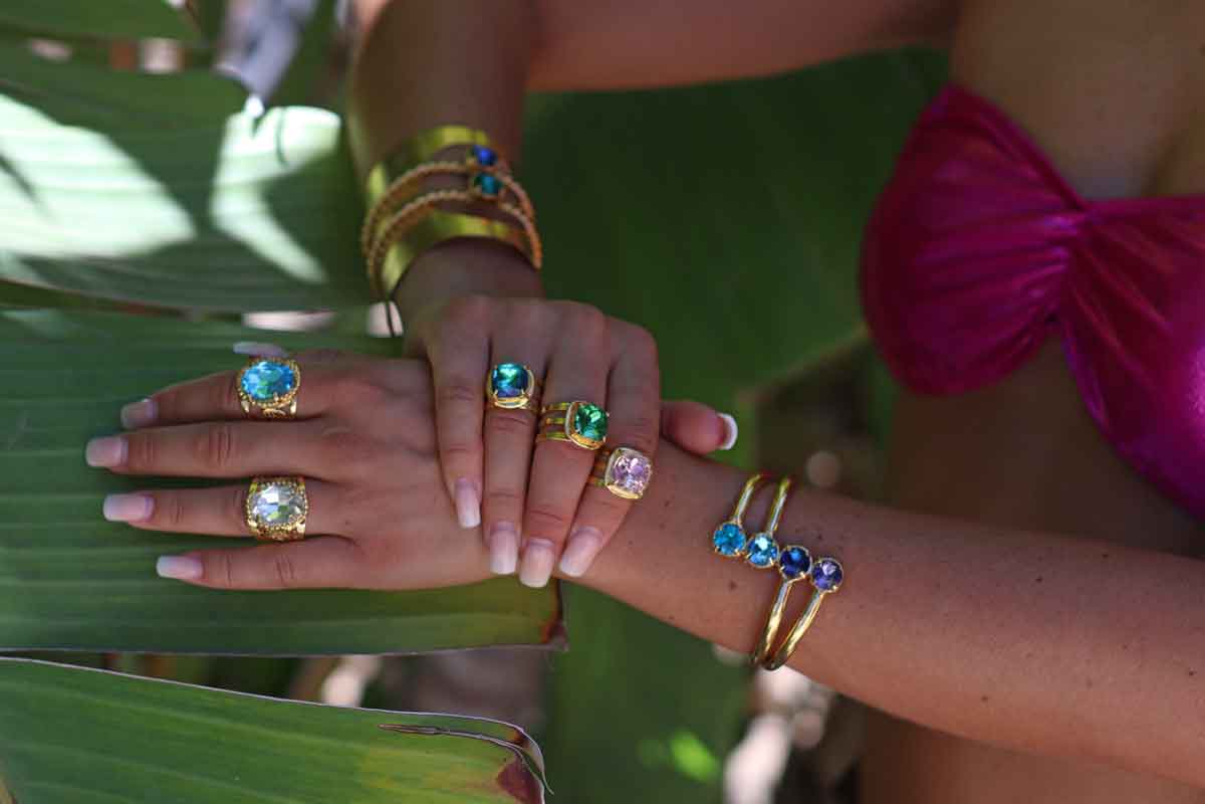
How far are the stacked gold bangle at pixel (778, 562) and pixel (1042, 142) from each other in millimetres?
234 mm
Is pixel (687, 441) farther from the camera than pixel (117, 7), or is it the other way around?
pixel (117, 7)
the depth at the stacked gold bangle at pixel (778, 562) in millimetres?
634 mm
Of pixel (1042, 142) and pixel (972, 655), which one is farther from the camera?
pixel (1042, 142)
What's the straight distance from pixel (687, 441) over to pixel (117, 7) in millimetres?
309 mm
